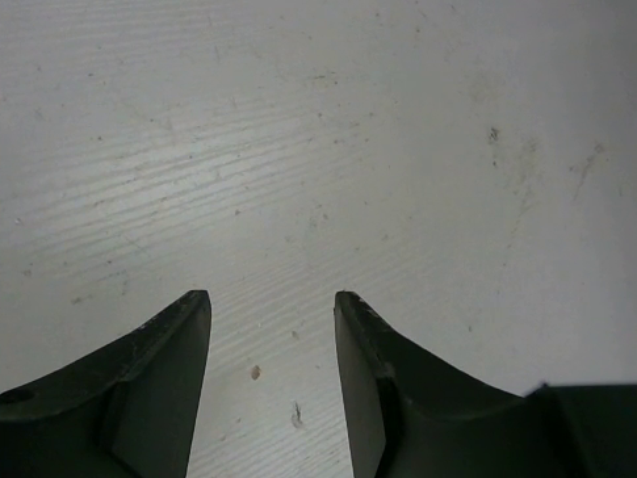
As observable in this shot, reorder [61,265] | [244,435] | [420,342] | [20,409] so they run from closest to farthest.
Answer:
[20,409] → [61,265] → [244,435] → [420,342]

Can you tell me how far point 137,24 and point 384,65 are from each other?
0.129m

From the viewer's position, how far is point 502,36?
33.0cm

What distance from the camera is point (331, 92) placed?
0.259 meters

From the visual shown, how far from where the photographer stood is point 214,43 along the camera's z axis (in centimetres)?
23.2

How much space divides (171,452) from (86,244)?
0.112 m

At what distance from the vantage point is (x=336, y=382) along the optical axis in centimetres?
23.5

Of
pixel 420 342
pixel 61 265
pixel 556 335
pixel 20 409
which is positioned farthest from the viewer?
pixel 556 335

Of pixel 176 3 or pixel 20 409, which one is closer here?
pixel 20 409

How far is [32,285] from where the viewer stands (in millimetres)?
181

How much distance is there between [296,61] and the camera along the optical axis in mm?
252

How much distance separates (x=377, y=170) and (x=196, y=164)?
0.095 metres

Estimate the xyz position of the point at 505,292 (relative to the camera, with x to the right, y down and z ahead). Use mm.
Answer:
(105, 30, 296)

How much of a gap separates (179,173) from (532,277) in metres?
0.214

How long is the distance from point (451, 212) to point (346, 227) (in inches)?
2.74

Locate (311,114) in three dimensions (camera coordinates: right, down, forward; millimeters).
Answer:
(-3, -61, 251)

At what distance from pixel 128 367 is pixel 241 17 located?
0.653 ft

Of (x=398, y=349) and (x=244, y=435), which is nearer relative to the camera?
(x=398, y=349)

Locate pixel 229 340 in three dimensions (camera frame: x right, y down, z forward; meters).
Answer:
(-0.038, 0.043, 0.214)

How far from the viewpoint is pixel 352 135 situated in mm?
261

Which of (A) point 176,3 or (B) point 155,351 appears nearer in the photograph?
(B) point 155,351

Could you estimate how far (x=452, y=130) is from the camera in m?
0.296

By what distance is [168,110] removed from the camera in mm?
216
